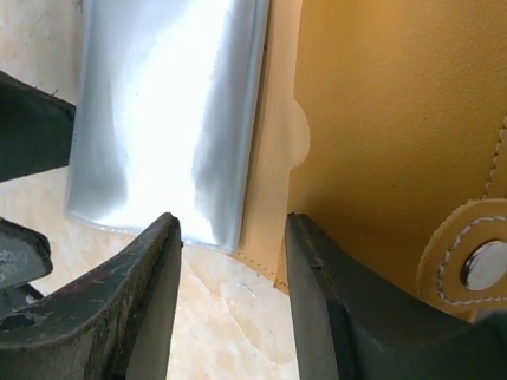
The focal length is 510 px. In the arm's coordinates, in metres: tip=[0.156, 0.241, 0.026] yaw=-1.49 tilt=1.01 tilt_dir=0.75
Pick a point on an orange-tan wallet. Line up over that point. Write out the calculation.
Orange-tan wallet: at (410, 31)
Going straight down, the gripper lands at: (268, 213)
Error right in the image ≈ 0.048 m
Error up in the image ≈ 0.052 m
Image right, in the arm's axes = (cos(yaw), sin(yaw)) = (cos(-1.49), sin(-1.49)) = (0.081, -0.997)
Image up, in the arm's axes = (-sin(yaw), cos(yaw)) = (0.997, 0.081)
Move = error right × image right + error up × image up = 0.048 × (0.081, -0.997) + 0.052 × (0.997, 0.081) = (0.056, -0.044) m
Goal = tip + move = (0.156, 0.241) + (0.056, -0.044) = (0.212, 0.197) m
Distance to move = √(0.056² + (-0.044)²) = 0.071 m
Lined up to begin with (within 0.02 m)? 0.071 ≥ 0.02, so no
